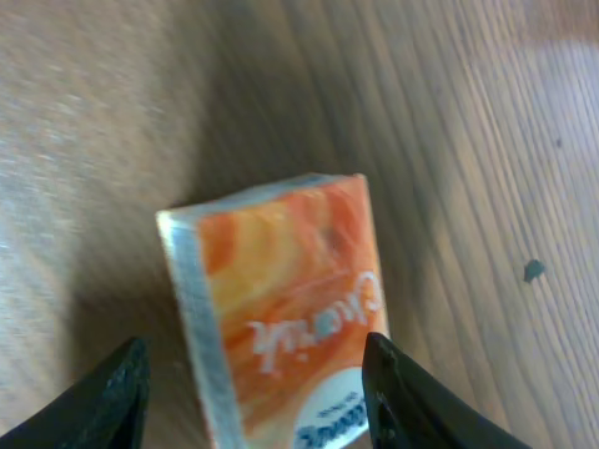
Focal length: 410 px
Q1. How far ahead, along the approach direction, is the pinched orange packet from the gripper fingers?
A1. 10 mm

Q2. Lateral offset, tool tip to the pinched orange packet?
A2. right by 5 mm

